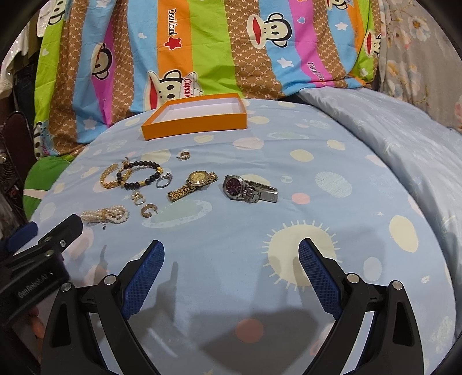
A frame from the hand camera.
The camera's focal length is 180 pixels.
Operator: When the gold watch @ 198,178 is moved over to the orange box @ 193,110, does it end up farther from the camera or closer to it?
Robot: farther
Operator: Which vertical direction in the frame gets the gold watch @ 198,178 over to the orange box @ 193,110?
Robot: up
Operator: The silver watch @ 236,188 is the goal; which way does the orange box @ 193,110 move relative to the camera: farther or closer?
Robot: closer
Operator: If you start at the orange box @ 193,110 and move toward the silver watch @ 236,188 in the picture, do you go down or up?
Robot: down
